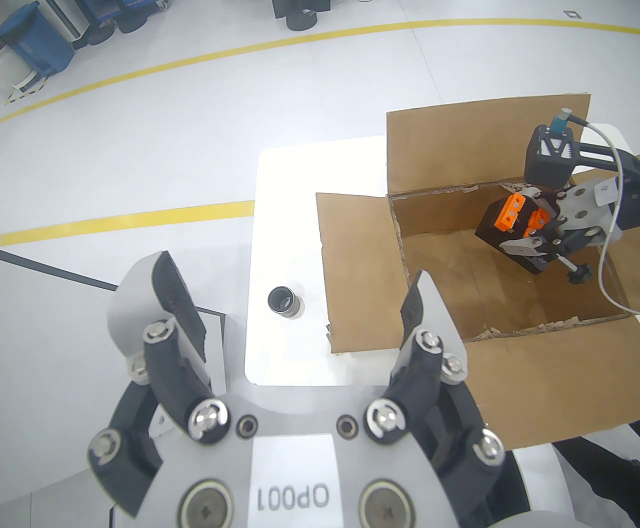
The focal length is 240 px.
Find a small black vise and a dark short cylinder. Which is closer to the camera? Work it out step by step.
Small black vise: pixel (493, 232), depth ≈ 32.3 cm
Dark short cylinder: pixel (284, 301), depth ≈ 44.4 cm
Depths: 32.3 < 44.4
Closer to the camera: small black vise
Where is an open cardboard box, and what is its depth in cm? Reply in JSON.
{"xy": [351, 259], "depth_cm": 32.8}
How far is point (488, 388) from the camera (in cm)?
26.1
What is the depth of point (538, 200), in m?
0.305
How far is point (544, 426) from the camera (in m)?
0.226
